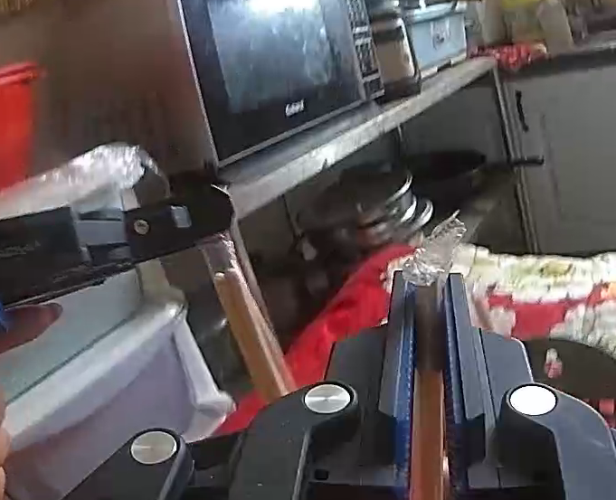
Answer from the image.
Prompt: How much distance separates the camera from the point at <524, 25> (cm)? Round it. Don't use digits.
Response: one hundred eighty-one centimetres

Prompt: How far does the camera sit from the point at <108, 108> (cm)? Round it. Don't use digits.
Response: seventy-five centimetres

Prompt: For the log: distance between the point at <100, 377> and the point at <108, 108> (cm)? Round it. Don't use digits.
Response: forty centimetres

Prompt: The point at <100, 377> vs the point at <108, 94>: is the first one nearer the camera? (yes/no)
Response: yes

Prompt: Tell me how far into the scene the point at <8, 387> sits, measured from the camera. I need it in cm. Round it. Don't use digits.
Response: forty-eight centimetres

